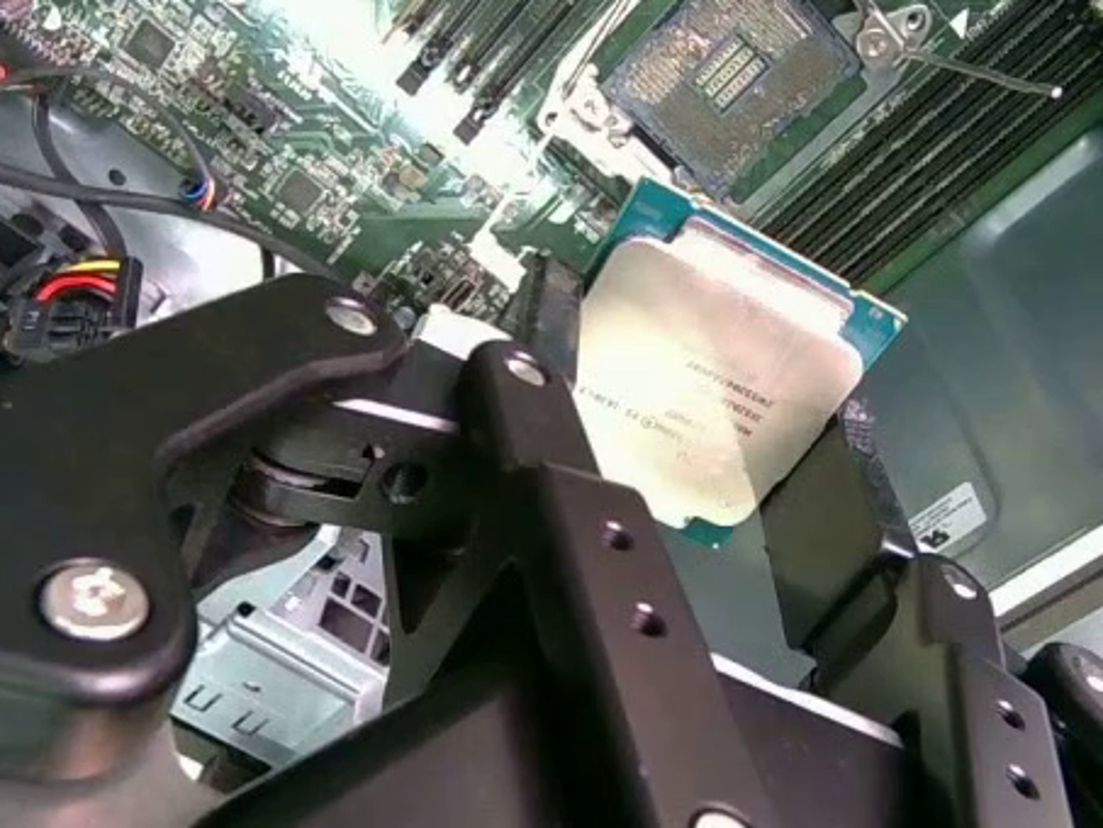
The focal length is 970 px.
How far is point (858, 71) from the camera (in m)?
0.283
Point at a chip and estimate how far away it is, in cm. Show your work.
Position in the image: (743, 59)
Edge pixels: (674, 12), (788, 126)
Size in pixels = √((788 − 674)² + (126 − 12)²) = 161 px
Real size ≈ 4.7 cm
Depth = focal length × real size ÷ size in pixels = 970 × 4.7 ÷ 161 = 28.3 cm
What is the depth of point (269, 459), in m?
0.099
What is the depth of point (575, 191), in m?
0.308
